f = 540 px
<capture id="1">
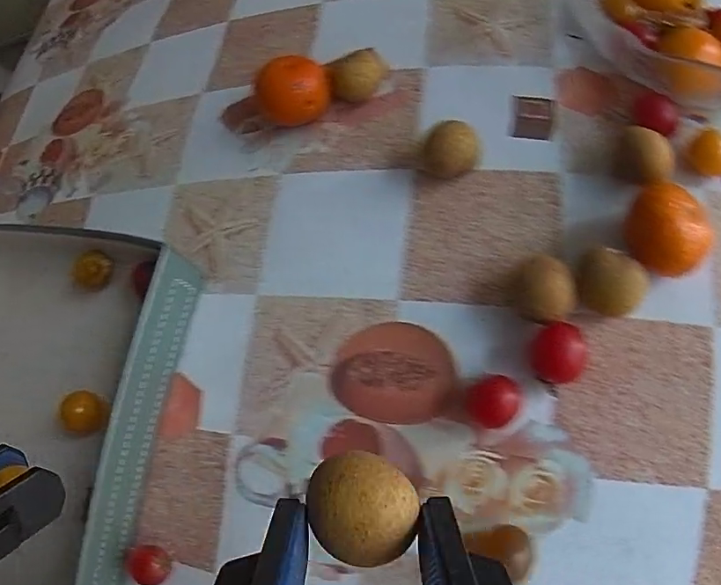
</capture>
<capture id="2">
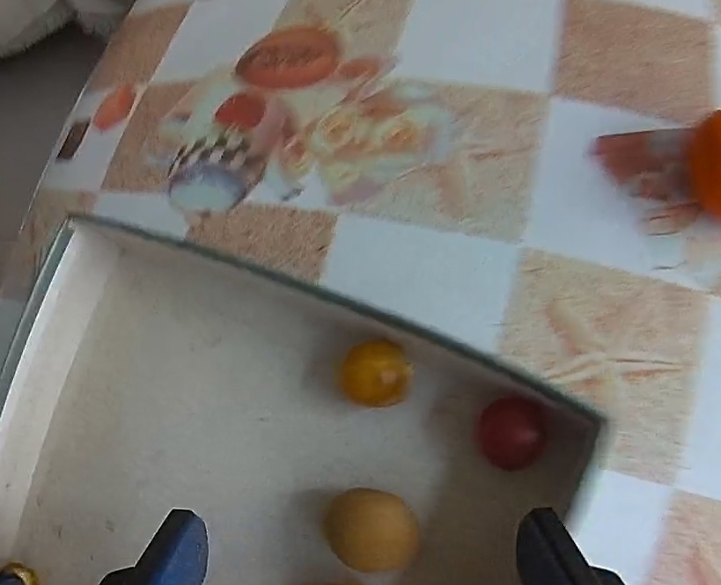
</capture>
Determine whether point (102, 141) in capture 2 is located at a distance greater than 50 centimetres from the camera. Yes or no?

No

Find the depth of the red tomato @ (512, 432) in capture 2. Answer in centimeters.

About 13.8 centimetres from the camera.

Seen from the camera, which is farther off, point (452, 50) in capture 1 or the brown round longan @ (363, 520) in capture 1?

point (452, 50) in capture 1

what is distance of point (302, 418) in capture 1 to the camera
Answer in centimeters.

I'd estimate 21.8 centimetres.

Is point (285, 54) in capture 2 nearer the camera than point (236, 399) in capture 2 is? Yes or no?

No

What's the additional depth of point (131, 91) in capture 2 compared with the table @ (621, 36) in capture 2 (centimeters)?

About 7.5 centimetres further away.

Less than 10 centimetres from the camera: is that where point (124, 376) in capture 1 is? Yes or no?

No

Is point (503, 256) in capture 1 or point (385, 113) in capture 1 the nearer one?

Point (503, 256) in capture 1 is nearer the lens.

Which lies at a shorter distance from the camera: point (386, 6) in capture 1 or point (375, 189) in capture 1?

Point (375, 189) in capture 1 is closest.

